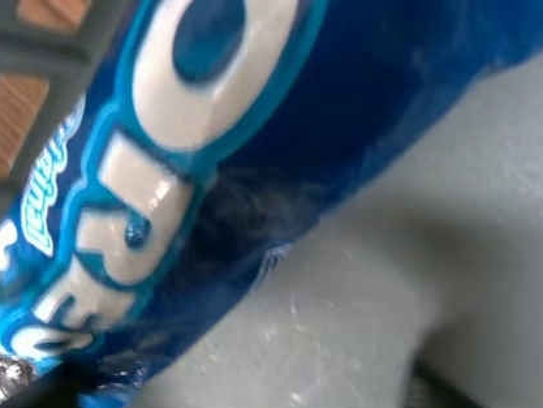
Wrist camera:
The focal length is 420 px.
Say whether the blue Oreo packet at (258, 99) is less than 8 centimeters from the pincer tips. Yep
